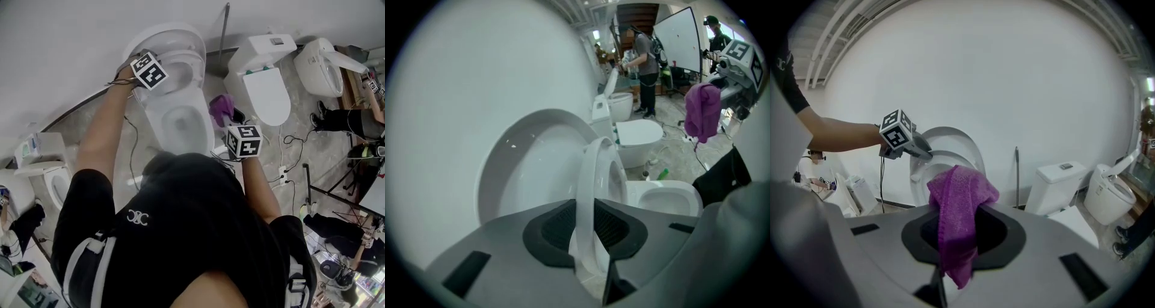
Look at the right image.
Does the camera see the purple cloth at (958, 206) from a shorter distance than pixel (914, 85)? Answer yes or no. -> Yes.
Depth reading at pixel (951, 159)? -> Around 38.7 centimetres.
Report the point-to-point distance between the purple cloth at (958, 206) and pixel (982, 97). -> Around 69.9 centimetres.
